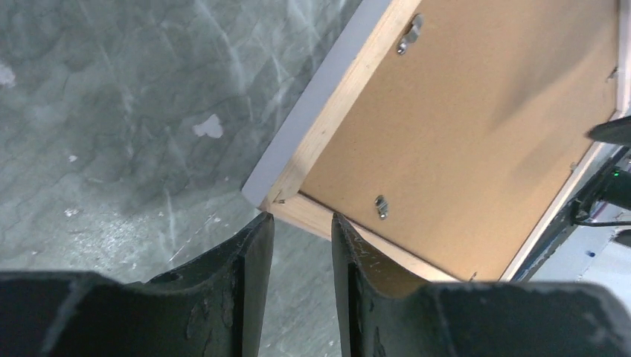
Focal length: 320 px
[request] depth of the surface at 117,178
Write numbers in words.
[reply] thirteen centimetres
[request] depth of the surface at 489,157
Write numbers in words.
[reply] twenty-eight centimetres
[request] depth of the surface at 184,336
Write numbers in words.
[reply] five centimetres
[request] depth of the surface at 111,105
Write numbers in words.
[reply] twelve centimetres
